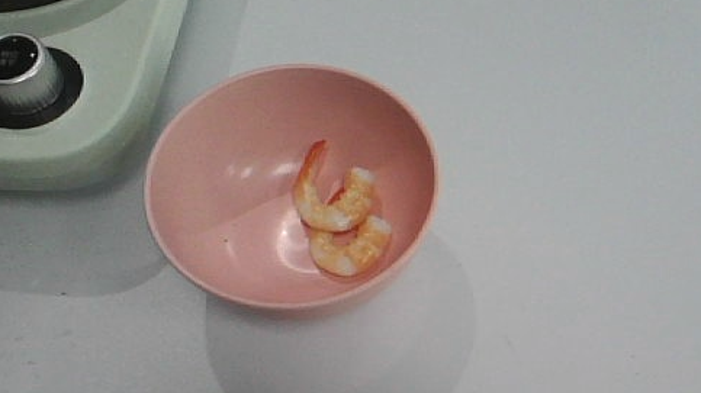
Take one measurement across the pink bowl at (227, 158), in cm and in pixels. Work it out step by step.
True span ≈ 13.2 cm
Edge pixels: (145, 187), (436, 187)
Apparent span = 436 - 145 = 291 px
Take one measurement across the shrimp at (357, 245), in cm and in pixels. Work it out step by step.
True span ≈ 4.1 cm
Edge pixels: (312, 259), (389, 237)
Apparent span = sqrt((389 - 312)^2 + (259 - 237)^2) = 80 px
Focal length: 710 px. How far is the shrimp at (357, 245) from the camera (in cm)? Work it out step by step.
Depth = focal length * true span / apparent span = 710 * 4.1 / 80 = 36.4 cm
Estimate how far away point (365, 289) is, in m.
0.302
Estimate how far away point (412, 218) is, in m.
0.347
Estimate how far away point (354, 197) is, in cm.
36.7
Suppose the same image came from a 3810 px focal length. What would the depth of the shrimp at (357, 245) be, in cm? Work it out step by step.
Depth = focal length * true span / apparent span = 3810 * 4.1 / 80 = 195.3 cm
